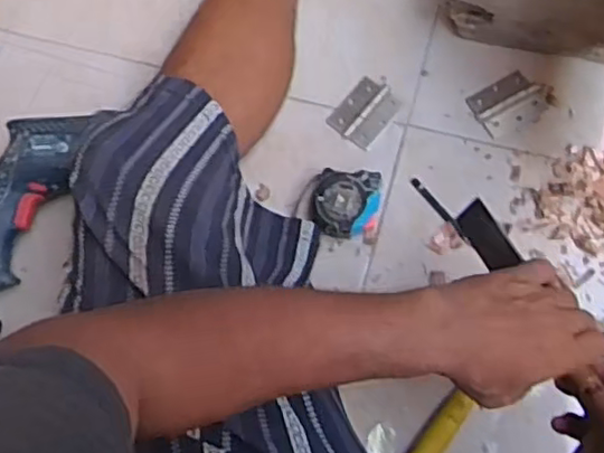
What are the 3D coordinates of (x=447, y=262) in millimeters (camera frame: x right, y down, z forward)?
(155, 38, 752)

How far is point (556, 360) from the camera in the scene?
527mm

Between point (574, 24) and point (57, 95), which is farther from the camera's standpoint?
point (57, 95)

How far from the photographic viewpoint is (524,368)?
1.694 ft

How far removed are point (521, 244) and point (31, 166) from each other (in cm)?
51.9

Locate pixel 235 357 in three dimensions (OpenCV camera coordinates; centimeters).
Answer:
(-4.1, 8.0, 44.7)

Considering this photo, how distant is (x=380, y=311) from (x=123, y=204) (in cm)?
25.2

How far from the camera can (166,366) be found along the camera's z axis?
0.436 m

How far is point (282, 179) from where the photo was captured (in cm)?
80.6

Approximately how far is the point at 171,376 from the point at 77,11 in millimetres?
602

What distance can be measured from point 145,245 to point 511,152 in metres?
0.418

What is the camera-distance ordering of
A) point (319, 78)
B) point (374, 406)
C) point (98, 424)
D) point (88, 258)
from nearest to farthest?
point (98, 424) → point (88, 258) → point (374, 406) → point (319, 78)

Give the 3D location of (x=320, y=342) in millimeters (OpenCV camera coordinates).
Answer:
(12, 74, 460)

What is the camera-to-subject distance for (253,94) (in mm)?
736

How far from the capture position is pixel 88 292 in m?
0.608

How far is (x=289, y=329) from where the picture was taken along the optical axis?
465 mm

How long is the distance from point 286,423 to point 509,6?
19.48 inches

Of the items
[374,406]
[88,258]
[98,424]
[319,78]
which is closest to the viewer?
[98,424]

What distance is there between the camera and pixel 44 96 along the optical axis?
33.61 inches

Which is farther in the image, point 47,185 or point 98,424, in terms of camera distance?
point 47,185

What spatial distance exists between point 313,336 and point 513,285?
163mm

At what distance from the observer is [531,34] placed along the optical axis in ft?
2.560

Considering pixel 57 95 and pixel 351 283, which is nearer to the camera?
pixel 351 283
